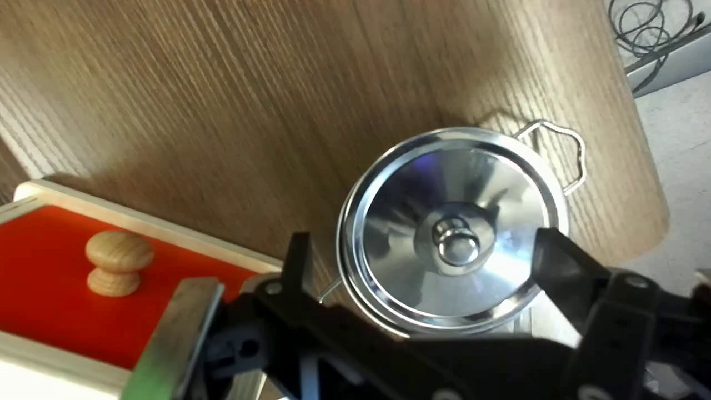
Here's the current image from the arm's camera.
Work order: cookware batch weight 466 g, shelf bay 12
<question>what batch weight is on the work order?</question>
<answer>466 g</answer>
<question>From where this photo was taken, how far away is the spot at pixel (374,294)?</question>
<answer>19.7 cm</answer>
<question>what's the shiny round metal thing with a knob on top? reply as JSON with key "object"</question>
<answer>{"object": "lidded metal pot"}</answer>
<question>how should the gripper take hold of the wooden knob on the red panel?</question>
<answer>Close the fingers around its narrow neck, just under the rounded top, and pull gently.</answer>
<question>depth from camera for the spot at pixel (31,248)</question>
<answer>17.2 cm</answer>
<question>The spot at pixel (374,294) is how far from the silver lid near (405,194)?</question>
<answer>5.2 cm</answer>
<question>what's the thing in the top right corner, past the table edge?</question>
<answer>A tangle of dark cable</answer>
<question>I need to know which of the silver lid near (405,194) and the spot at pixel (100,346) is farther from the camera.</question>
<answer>the silver lid near (405,194)</answer>
